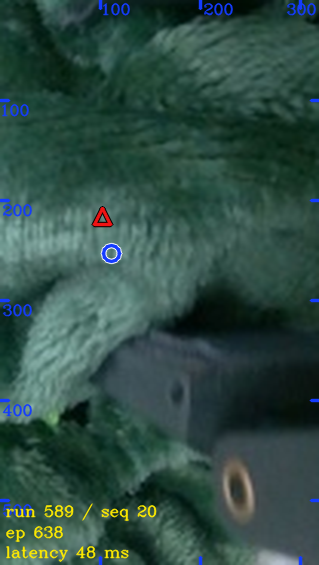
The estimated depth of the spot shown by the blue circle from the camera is 7.3 centimeters.
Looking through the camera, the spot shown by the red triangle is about 7.1 centimeters away.
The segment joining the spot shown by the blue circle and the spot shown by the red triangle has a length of 0.4 centimeters.
